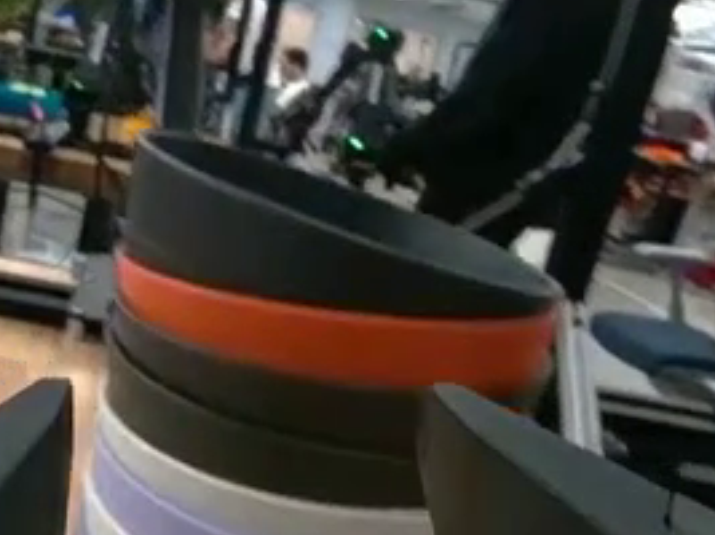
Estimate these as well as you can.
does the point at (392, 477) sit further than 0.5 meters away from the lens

No.

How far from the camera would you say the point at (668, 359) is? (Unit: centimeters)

325.7 centimeters.

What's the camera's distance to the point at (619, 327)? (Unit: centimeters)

349.6 centimeters.

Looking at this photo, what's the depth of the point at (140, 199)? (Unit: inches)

10.3 inches.

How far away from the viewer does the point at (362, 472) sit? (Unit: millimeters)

248 millimeters.

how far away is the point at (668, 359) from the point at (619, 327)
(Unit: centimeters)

27.2 centimeters.

